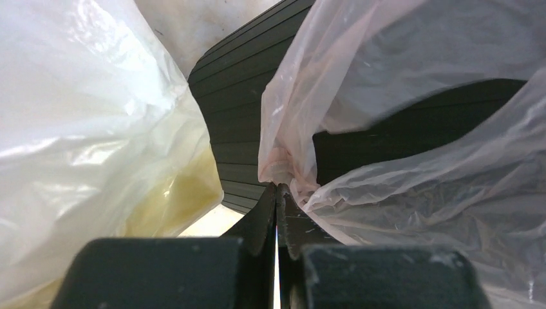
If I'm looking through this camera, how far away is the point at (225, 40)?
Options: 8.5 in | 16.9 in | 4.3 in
8.5 in
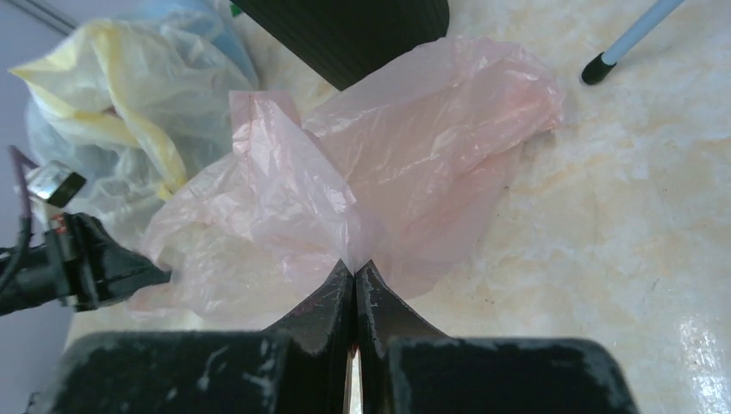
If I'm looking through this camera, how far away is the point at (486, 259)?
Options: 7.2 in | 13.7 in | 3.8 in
13.7 in
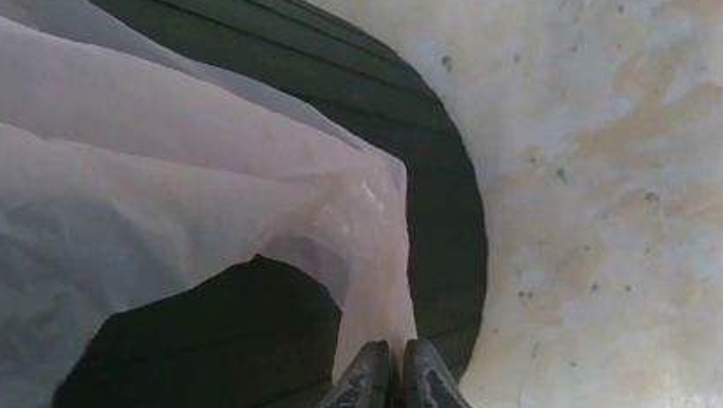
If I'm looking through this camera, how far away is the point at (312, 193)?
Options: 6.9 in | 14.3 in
6.9 in
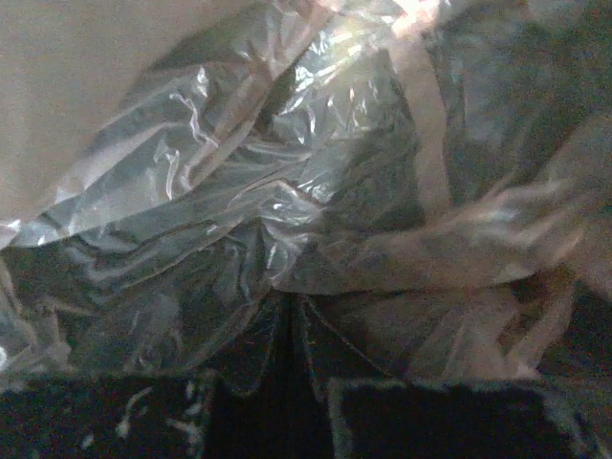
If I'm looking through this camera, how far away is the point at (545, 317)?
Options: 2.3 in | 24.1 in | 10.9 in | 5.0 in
5.0 in
